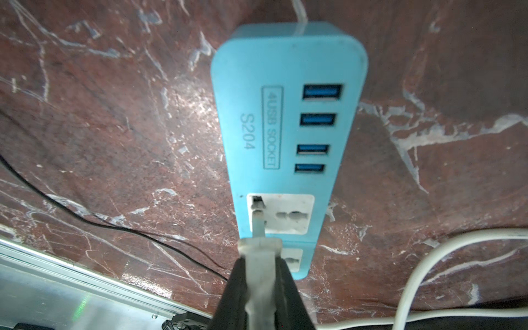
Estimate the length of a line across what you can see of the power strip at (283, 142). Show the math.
Actual span ≈ 5.0 cm
Opposite edges: (220, 124), (341, 159)
Span in the image = √((341 - 220)² + (159 - 124)²) = 126 px
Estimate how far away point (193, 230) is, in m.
0.17
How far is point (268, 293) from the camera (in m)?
0.07
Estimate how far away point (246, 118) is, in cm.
6.8
